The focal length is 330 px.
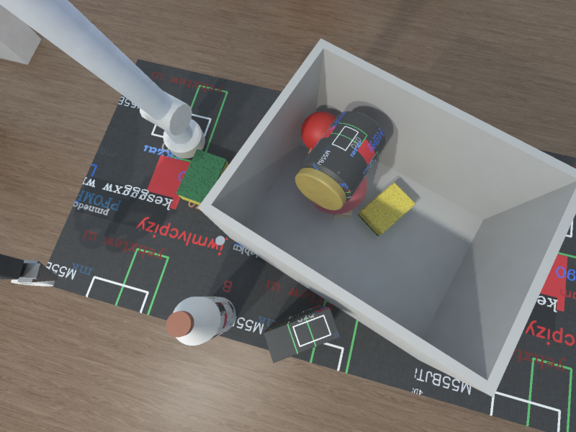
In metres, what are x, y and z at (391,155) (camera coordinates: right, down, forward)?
(0.193, -0.113, 0.612)

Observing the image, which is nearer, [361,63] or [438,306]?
[361,63]

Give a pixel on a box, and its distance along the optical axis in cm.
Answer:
[301, 333], 42.1 cm

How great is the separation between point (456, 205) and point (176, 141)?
55.2 centimetres

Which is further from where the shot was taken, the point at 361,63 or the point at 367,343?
the point at 367,343

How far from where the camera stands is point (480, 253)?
0.551 meters

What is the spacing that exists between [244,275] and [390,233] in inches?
11.28

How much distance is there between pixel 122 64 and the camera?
409 mm

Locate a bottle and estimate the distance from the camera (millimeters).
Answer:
(201, 319), 424 millimeters

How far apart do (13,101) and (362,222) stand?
2.066 metres

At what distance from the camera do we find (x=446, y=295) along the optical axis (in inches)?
22.88

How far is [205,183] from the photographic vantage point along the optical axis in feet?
2.028

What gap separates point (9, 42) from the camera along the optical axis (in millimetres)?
1679

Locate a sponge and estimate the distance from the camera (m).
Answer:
(386, 209), 0.602 m

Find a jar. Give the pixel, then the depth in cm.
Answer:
(340,160), 44.8 cm

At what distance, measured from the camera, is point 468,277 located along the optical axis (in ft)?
1.782

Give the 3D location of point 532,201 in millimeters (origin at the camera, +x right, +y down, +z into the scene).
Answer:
(367, -22, 491)

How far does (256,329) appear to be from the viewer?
58.6cm

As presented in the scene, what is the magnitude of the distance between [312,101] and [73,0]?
2.145 meters

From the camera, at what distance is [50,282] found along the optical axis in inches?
19.28
